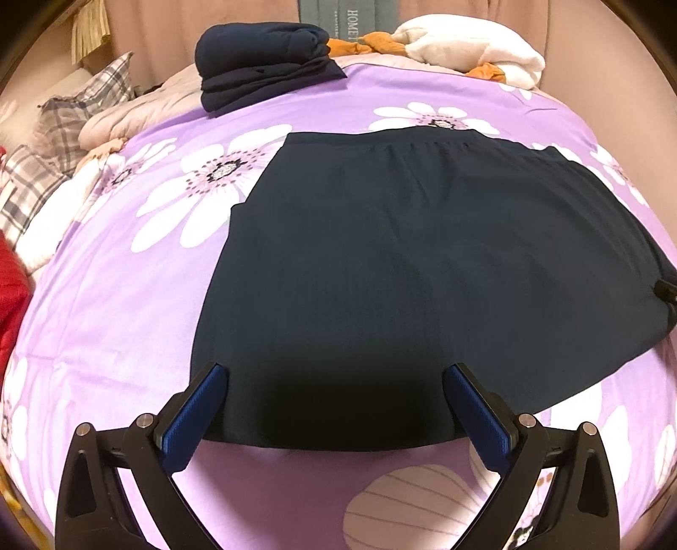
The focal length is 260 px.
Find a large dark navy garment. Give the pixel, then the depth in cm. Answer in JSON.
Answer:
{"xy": [402, 271], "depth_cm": 15.3}

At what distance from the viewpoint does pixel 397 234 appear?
172 millimetres

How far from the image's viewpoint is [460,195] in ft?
0.649

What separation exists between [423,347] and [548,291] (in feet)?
0.351

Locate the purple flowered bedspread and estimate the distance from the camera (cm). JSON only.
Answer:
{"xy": [119, 305], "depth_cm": 17.4}

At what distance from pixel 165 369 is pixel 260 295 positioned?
87 mm

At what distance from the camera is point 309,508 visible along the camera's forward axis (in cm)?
9.6

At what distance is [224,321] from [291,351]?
4.4 centimetres

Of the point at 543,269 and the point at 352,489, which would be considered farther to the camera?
the point at 543,269

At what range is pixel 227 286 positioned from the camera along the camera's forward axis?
15.2cm

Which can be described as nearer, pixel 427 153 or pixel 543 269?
pixel 543 269

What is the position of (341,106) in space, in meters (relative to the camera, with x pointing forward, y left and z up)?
(0.387, -0.007, 0.327)

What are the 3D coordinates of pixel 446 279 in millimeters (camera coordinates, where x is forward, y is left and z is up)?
(148, -66, 5)

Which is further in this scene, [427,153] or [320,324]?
[427,153]

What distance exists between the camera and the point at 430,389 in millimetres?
114

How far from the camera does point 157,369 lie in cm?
14.0

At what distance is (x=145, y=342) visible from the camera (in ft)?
0.499

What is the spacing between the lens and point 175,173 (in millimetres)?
295

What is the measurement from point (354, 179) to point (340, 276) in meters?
0.109
